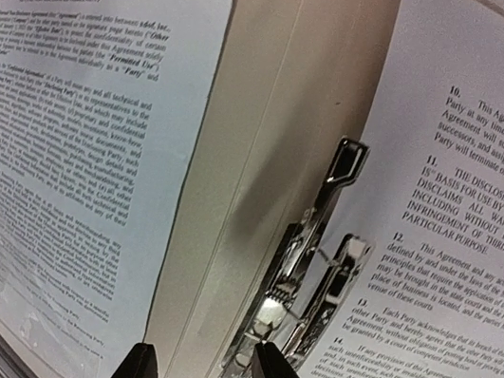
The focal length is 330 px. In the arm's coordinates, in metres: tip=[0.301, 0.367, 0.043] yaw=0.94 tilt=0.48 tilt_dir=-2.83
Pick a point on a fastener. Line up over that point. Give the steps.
Fastener: at (300, 276)
Spot straight below the gripper: (246, 295)
Offset right in the picture ≈ 0.023 m
Offset up in the picture ≈ 0.013 m
Picture right, in the arm's axes = (cos(yaw), sin(yaw)) = (cos(0.94), sin(0.94)) = (0.590, 0.808)
Picture up, in the arm's axes = (-sin(yaw), cos(yaw)) = (-0.808, 0.590)
Move = offset right * picture right + offset up * picture up = 0.023 * (0.590, 0.808) + 0.013 * (-0.808, 0.590) = (0.003, 0.026) m
New position = tip + move = (0.301, 0.367) + (0.003, 0.026) = (0.304, 0.393) m
Length of the move = sqrt(0.003^2 + 0.026^2) = 0.026 m
Lined up before the move (within 0.02 m)? 0.026 >= 0.02, so no
